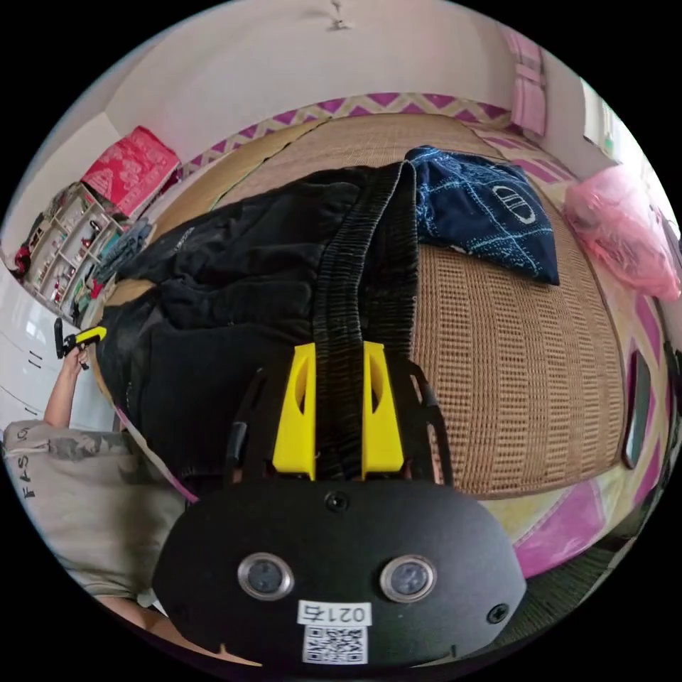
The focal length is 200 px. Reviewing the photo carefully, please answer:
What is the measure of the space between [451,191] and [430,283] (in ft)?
0.636

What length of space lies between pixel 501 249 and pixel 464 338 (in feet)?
0.535

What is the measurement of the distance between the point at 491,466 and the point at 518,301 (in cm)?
21.4

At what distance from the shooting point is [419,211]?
0.259 m

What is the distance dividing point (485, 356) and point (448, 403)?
7.2 centimetres

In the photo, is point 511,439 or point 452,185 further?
point 452,185

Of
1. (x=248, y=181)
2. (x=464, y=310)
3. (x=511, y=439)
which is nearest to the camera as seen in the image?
(x=511, y=439)

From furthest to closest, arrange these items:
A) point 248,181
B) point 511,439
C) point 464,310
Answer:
1. point 248,181
2. point 464,310
3. point 511,439

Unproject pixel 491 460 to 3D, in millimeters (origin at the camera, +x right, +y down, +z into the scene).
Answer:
(153, 118, 155)

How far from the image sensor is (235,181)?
645 millimetres

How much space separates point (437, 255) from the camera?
26.3 cm

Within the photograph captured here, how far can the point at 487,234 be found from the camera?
231 millimetres

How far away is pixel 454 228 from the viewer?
248 mm

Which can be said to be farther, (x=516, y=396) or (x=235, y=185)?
(x=235, y=185)

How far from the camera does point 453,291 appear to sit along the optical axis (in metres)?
0.236

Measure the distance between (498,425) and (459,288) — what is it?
0.176 metres

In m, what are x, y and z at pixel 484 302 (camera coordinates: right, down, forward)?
(0.183, -0.058, 0.221)

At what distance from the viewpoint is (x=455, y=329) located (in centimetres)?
21.7

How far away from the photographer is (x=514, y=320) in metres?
0.203

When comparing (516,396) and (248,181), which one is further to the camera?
(248,181)

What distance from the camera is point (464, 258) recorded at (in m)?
0.252

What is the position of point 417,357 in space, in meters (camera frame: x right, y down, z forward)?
(0.081, 0.012, 0.211)
